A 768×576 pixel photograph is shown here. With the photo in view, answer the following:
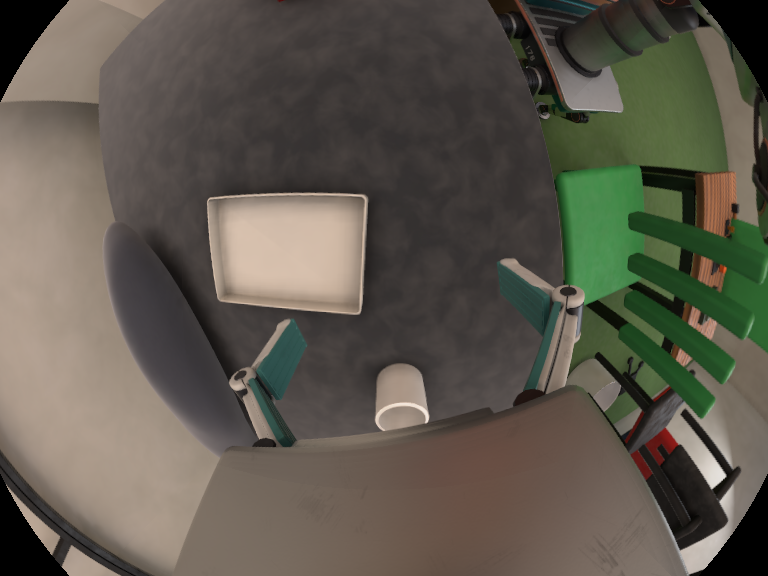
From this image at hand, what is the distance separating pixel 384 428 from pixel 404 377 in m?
0.101

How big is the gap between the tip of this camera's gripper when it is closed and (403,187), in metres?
0.246

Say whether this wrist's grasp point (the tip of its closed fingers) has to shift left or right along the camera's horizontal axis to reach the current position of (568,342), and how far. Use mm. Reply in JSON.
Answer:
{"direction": "right", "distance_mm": 65}

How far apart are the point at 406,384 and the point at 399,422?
89 mm

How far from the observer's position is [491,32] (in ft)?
0.807

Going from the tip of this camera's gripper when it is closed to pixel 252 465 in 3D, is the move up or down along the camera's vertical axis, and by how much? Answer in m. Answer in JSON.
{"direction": "down", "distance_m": 0.031}

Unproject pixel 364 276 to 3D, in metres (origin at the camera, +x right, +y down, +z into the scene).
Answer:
(-0.031, -0.018, 0.409)

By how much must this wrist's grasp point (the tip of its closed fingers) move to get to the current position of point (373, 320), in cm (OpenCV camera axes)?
(-2.6, 4.3, 26.7)

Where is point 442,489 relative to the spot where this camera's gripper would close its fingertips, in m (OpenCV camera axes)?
(0.002, 0.023, -0.138)

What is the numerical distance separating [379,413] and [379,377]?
3.48 inches

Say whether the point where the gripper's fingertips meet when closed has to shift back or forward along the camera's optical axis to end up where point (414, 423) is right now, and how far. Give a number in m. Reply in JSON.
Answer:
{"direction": "forward", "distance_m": 0.250}

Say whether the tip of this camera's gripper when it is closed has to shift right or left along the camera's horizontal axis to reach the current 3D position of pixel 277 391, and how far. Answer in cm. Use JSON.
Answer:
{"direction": "left", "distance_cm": 6.9}

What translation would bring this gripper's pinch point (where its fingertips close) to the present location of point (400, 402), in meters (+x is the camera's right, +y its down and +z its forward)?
(0.018, 0.167, 0.203)

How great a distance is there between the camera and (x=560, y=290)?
102 mm

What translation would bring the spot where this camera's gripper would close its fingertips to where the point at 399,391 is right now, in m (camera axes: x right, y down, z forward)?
(0.017, 0.158, 0.227)

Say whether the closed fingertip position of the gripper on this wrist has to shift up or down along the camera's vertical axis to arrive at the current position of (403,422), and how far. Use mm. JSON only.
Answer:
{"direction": "down", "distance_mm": 238}

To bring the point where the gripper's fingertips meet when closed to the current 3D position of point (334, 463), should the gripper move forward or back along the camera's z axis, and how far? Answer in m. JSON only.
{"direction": "back", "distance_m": 0.127}

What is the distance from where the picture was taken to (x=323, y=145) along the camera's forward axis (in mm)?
333

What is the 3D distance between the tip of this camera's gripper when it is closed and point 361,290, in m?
0.213

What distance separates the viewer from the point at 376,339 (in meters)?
0.453
